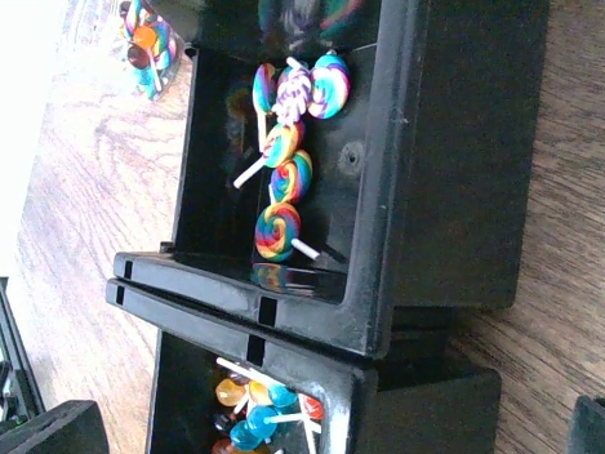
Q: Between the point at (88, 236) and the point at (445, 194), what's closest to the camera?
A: point at (445, 194)
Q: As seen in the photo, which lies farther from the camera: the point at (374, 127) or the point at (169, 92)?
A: point at (169, 92)
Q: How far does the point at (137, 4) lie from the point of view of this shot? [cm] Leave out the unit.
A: 35.3
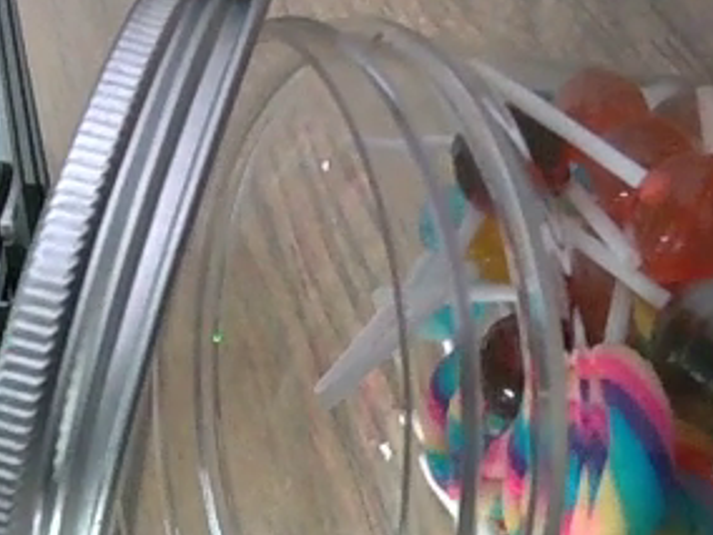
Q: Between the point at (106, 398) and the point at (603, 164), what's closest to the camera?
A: point at (106, 398)
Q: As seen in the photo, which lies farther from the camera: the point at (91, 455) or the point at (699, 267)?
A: point at (699, 267)
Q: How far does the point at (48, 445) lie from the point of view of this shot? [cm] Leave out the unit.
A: 8.1
